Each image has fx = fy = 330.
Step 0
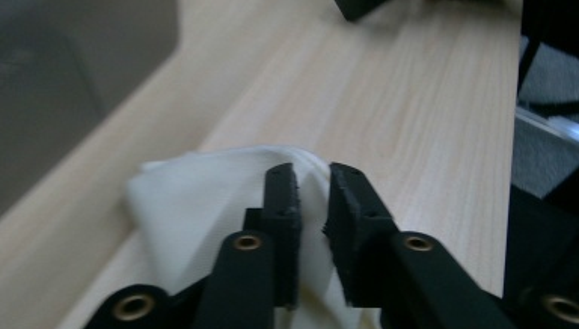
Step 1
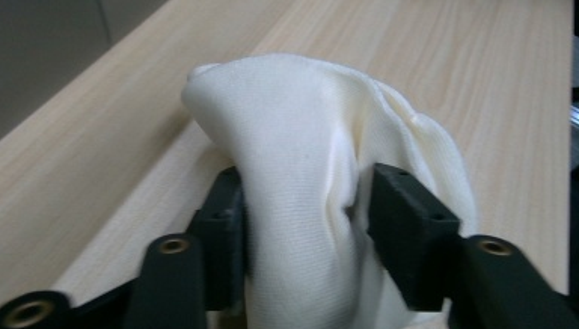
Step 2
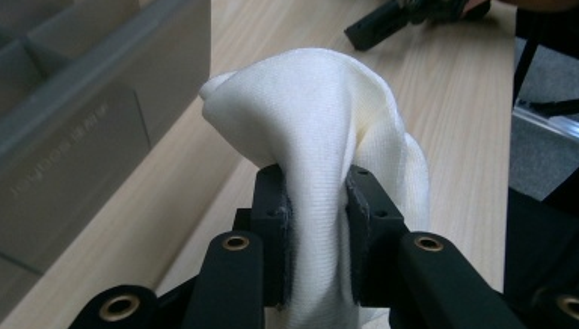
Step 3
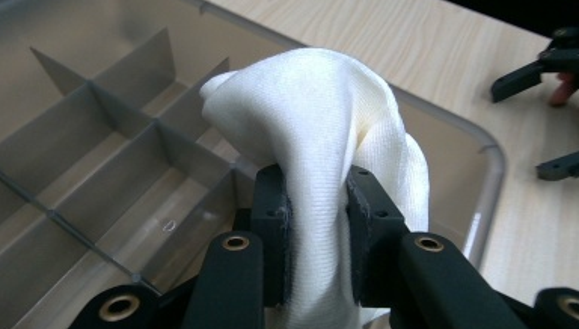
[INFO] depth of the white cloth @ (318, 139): 9.1 centimetres
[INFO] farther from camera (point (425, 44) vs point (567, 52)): point (425, 44)
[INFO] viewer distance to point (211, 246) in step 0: 10.9 centimetres
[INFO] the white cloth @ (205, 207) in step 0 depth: 11.9 centimetres
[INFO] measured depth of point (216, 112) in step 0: 17.3 centimetres
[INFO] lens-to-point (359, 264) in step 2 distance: 7.9 centimetres
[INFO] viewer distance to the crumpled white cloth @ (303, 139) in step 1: 9.2 centimetres
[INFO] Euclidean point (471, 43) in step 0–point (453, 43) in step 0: 1.6 centimetres
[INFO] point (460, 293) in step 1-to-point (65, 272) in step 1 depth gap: 2.9 centimetres
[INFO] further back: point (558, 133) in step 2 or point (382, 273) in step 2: point (558, 133) in step 2
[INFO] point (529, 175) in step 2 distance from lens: 107.5 centimetres
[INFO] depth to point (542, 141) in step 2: 116.6 centimetres
